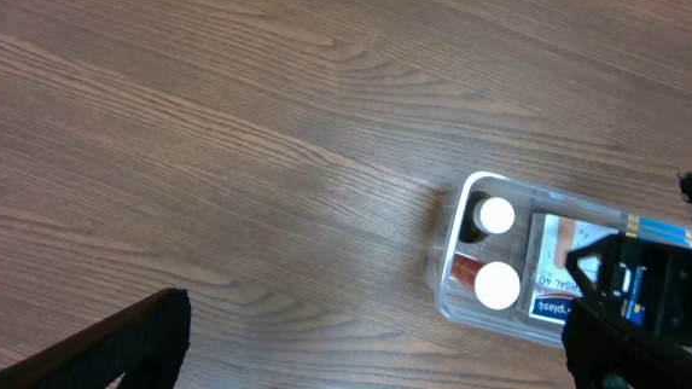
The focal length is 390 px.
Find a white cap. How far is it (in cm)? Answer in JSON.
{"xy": [496, 284], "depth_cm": 29.1}
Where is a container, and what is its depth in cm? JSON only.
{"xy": [510, 248], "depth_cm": 43.7}
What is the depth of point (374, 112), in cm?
44.0
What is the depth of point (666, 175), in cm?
47.0
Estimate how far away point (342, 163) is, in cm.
42.9
